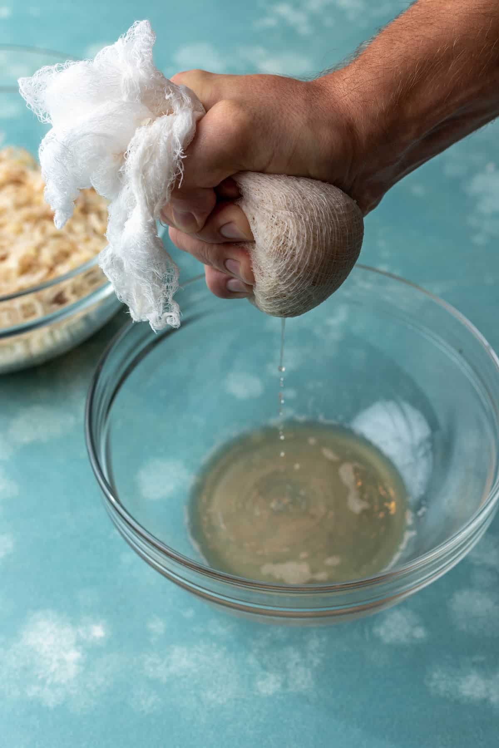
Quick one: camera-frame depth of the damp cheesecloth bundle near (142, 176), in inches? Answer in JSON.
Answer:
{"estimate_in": 22.3}
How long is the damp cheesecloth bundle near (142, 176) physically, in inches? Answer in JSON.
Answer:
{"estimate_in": 7.5}
